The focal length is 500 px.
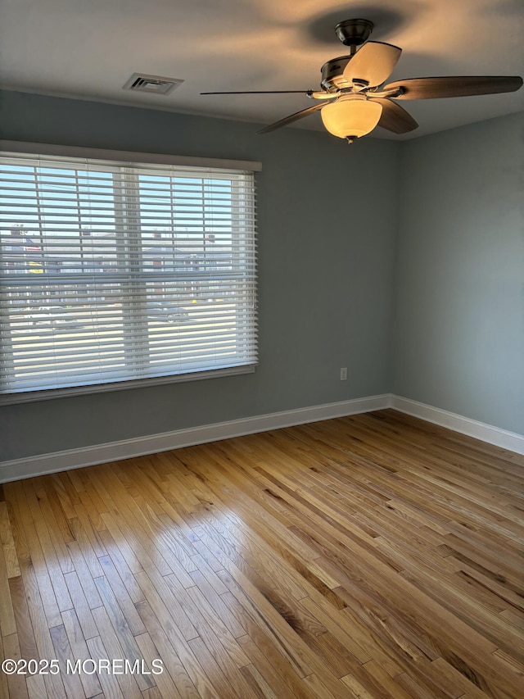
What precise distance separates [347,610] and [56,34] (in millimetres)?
2845

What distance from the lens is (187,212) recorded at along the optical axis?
3.61 m

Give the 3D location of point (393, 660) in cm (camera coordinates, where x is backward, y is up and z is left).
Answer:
(-184, -115, -49)

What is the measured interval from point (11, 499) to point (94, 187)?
2039 mm

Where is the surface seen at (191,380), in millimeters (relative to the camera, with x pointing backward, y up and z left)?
(-3809, -238, 542)

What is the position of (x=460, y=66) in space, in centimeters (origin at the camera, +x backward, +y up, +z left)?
(-266, 151, -106)

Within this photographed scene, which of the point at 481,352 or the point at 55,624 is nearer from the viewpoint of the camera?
the point at 55,624

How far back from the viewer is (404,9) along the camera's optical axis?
2.04 metres

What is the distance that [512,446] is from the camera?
3.79m

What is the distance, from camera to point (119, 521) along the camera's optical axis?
280 cm

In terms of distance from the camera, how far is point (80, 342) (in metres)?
3.36

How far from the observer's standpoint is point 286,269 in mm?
4129

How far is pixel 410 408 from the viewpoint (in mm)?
4703

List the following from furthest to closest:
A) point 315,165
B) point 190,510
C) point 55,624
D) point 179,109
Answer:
point 315,165 > point 179,109 > point 190,510 > point 55,624

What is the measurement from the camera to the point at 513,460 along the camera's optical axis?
11.8 ft

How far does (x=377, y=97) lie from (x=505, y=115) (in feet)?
6.63

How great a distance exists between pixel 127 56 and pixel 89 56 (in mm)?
186

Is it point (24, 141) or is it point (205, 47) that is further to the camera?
point (24, 141)

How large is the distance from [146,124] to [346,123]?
1.84 m

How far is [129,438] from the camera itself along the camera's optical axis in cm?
364

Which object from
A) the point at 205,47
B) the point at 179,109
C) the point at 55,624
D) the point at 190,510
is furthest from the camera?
the point at 179,109

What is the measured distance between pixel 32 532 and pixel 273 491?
4.57 feet

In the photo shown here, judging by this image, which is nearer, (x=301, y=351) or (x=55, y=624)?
(x=55, y=624)
